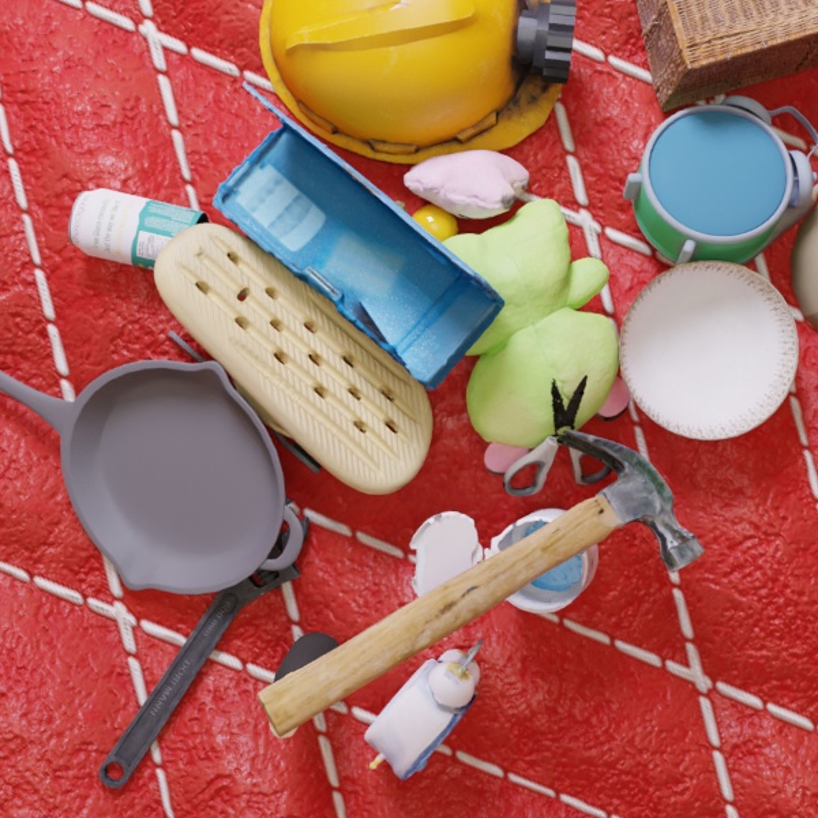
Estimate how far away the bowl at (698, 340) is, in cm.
101.4
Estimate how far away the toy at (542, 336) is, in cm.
98.9
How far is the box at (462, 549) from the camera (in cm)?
97.0
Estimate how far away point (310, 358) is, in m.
0.953
